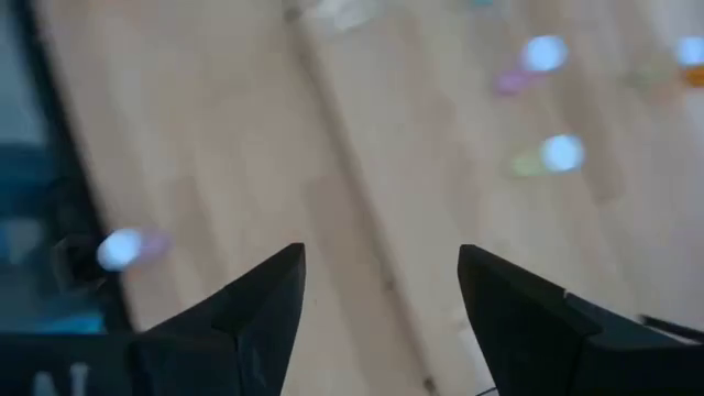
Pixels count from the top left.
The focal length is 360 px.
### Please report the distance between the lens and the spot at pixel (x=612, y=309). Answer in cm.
~32 centimeters

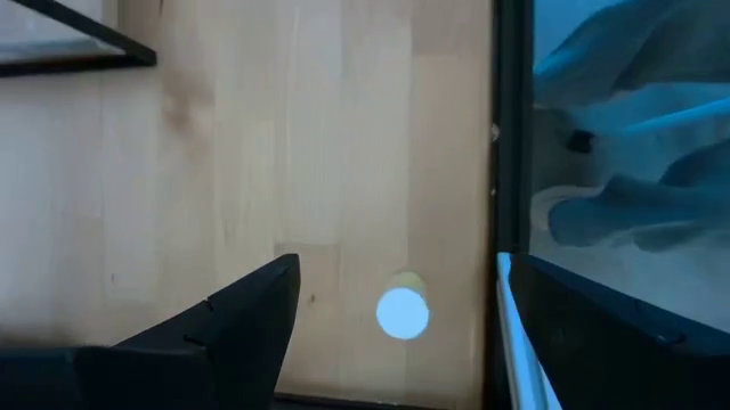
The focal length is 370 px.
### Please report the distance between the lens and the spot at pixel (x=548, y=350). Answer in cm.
~9 centimeters

